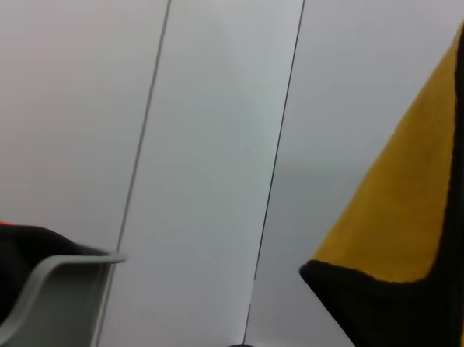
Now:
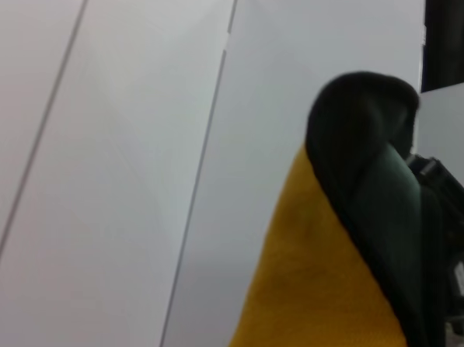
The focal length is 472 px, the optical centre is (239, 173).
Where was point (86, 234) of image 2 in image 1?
[200, 139]
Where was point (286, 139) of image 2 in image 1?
[378, 43]
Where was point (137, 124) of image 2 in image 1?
[236, 37]
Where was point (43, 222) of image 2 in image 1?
[168, 129]
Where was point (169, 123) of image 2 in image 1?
[264, 34]
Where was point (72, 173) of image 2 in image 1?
[187, 86]
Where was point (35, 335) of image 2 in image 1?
[168, 221]
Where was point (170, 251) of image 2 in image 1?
[268, 155]
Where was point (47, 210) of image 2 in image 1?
[170, 119]
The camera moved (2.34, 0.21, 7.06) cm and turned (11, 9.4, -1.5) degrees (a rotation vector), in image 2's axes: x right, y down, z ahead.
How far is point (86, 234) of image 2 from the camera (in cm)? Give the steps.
Match in image 1: (200, 139)
Lens distortion: small
Corrected for the turn = (200, 139) rotated by (-11, -9.4, 1.5) degrees = (119, 228)
Parallax in x = 119 - 86 = 33 px
Pixels from centre = 119 - 239 = -120 px
Depth = (focal length × move right - pixels from centre × move ahead) / parallax = (472 × 2.34 - (-120) × 7.06) / 33 = (1104.48 - (-847.2)) / 33 = 1951.68 / 33 = 59.1 cm
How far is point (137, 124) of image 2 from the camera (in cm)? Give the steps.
Match in image 1: (236, 37)
Lens distortion: small
Corrected for the turn = (236, 37) rotated by (-11, -9.4, 1.5) degrees = (161, 129)
Parallax in x = 161 - 137 = 24 px
Pixels from centre = 161 - 239 = -78 px
Depth = (focal length × move right - pixels from centre × move ahead) / parallax = (472 × 2.34 - (-78) × 7.06) / 24 = (1104.48 - (-550.68)) / 24 = 1655.16 / 24 = 69.0 cm
